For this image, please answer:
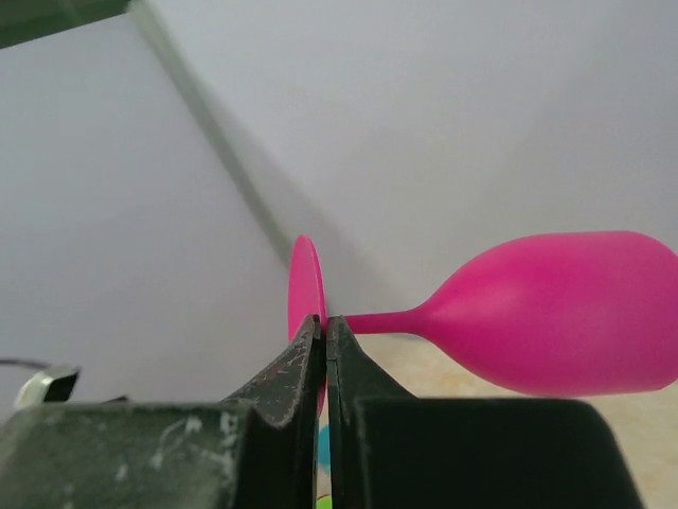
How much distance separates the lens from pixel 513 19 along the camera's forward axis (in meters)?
0.53

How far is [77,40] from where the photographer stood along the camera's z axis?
0.83m

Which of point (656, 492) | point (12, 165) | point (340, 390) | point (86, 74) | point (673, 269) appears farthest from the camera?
point (86, 74)

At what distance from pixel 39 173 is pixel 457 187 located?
789 mm

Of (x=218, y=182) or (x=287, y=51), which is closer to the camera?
(x=287, y=51)

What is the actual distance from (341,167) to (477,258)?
725mm

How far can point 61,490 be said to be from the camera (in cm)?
2.9

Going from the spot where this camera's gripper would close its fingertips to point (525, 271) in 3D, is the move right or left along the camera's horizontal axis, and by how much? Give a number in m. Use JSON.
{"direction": "right", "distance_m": 0.080}

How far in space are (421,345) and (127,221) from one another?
28.10 inches

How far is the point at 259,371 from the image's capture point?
1117 millimetres

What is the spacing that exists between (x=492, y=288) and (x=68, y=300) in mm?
889

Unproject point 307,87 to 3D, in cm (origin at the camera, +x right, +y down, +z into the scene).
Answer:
(-6.1, -33.2, 80.7)

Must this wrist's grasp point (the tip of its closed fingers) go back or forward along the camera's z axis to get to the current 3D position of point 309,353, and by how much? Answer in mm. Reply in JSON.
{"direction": "back", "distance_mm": 50}

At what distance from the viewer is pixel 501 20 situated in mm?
536

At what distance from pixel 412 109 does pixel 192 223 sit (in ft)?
1.92

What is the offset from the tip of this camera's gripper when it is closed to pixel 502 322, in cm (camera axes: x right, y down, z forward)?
(6.8, 0.5, 1.4)

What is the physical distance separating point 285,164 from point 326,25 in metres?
0.36

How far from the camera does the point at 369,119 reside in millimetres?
765

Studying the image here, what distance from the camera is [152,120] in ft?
3.05

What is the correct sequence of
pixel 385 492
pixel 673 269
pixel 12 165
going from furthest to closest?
pixel 12 165, pixel 673 269, pixel 385 492

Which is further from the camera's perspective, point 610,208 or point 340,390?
point 610,208

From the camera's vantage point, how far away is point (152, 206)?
3.050ft

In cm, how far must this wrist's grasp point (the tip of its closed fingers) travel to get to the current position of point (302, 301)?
2.7

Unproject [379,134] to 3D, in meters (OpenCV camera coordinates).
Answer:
(0.076, -0.229, 0.770)

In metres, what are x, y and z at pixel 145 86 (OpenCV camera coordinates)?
(-0.433, -0.384, 0.921)

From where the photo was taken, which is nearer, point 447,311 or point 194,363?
point 447,311

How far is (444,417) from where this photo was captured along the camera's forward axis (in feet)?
0.11
